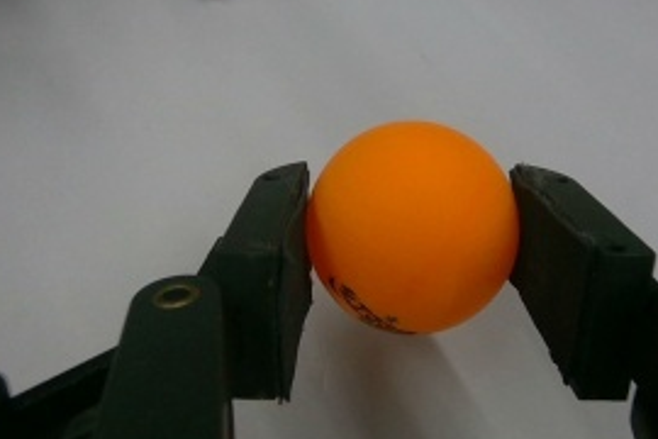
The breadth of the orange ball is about 3.2 cm.
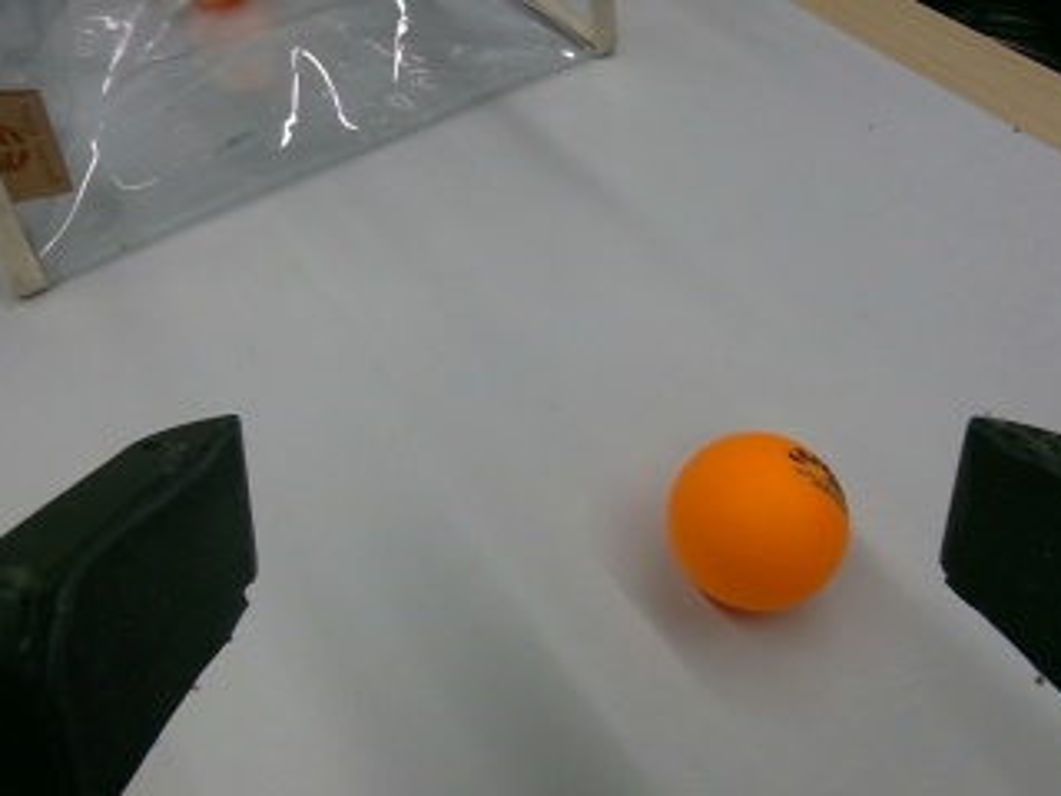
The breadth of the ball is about 3.8 cm.
